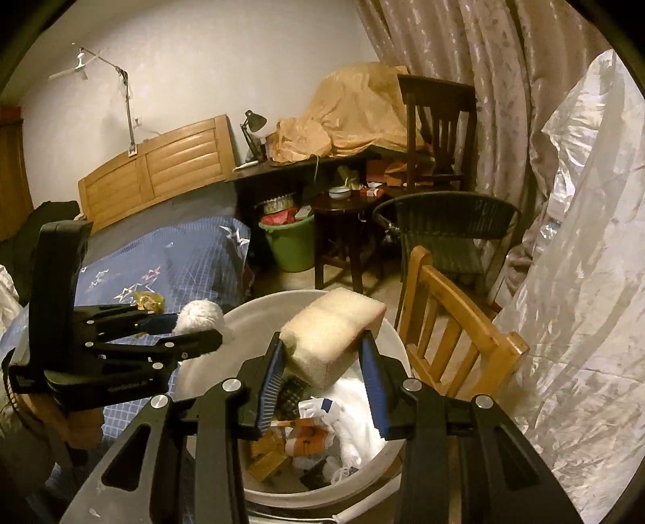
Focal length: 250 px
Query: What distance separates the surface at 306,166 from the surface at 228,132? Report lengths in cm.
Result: 88.1 centimeters
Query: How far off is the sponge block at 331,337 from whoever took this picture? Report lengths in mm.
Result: 117 millimeters
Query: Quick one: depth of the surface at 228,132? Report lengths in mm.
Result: 1552 millimeters
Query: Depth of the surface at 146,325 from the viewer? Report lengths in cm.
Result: 17.2 centimeters
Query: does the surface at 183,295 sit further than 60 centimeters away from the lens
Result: no
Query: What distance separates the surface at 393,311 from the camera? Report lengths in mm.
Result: 1066 millimeters
